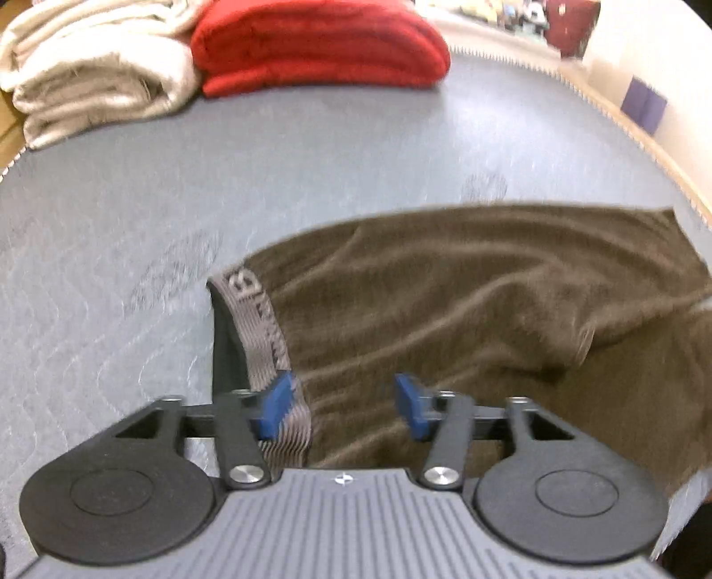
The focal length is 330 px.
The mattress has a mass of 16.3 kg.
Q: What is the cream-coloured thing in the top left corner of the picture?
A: It is a folded cream-coloured blanket or quilt.
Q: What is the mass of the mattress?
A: 16.3 kg
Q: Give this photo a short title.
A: Robot gripper over a bed
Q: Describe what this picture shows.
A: A gripper with blue-tipped fingers is held over a grey quilted mattress with a rumpled brown garment or cloth lying on it and folded red and cream bedding at the far end.
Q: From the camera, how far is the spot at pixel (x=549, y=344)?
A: 26.0 centimetres
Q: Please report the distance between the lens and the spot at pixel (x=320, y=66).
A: 60.0 centimetres
